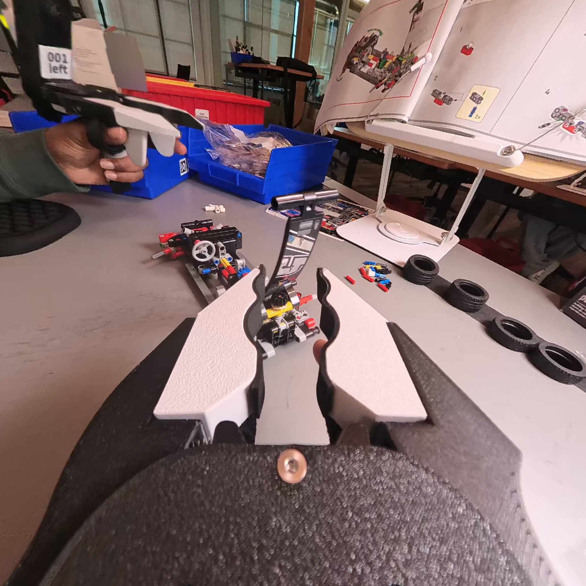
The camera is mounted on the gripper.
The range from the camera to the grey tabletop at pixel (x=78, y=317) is 227mm.
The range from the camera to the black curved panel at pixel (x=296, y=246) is 150mm.
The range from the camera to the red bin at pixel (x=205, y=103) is 728mm.
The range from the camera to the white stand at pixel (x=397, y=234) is 443mm.
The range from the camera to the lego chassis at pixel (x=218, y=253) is 274mm.
